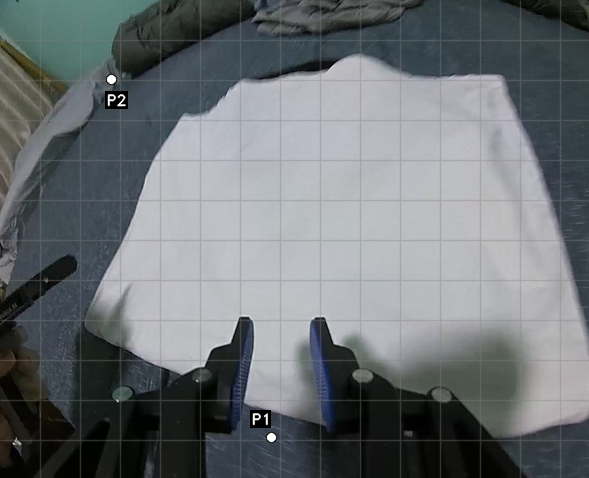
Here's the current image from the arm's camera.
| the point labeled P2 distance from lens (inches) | 38.6 |
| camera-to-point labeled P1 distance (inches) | 6.0 |
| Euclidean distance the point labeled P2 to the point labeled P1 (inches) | 64.1 |
